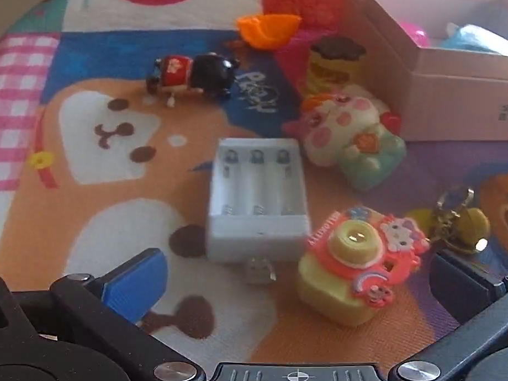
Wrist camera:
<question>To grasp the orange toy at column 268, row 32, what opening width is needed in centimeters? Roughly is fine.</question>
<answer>approx. 5 centimetres</answer>
